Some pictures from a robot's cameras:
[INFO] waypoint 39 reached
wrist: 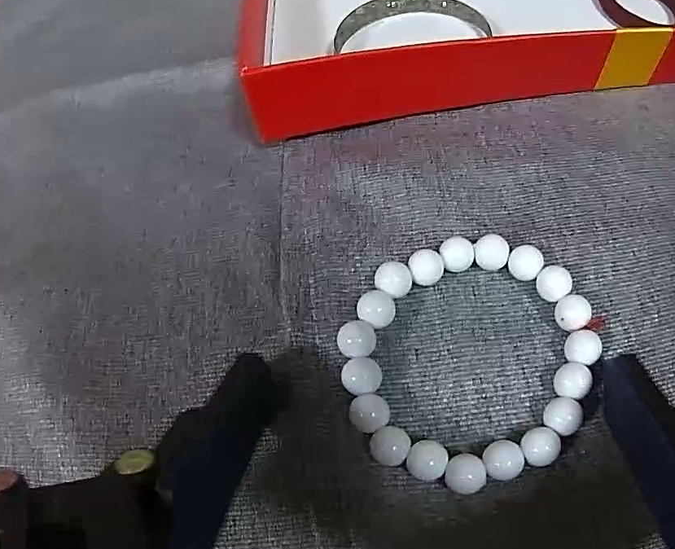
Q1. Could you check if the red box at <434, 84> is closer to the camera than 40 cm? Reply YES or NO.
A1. YES

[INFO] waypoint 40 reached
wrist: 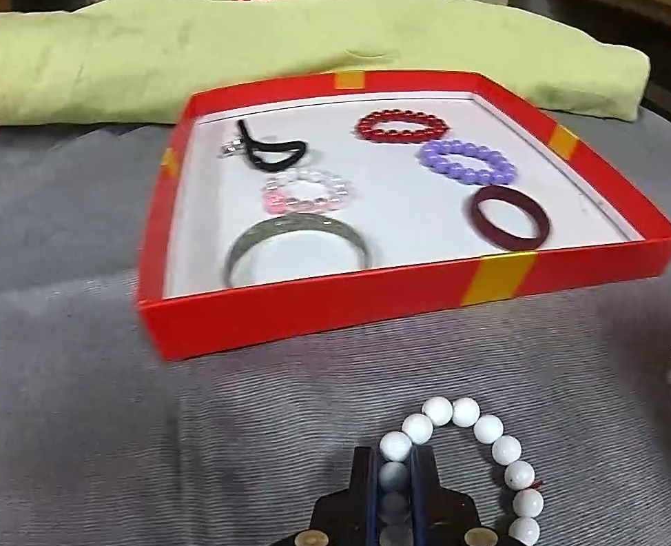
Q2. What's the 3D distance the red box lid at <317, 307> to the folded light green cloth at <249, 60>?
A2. Around 28.3 cm

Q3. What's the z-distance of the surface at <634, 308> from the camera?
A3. Around 17.2 cm

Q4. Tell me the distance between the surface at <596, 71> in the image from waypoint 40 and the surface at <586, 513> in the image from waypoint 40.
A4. Around 47.5 cm

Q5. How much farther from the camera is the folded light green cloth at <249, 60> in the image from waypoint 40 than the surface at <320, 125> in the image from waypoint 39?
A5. 17.1 cm

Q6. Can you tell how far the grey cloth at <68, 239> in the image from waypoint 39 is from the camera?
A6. Around 16.5 cm

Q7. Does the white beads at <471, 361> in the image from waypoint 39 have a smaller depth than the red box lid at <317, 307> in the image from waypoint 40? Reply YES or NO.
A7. YES

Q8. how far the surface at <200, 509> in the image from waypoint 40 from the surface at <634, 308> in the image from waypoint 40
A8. Around 20.9 cm

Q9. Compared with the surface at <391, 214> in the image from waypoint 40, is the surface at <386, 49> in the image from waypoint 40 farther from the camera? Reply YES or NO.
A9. YES

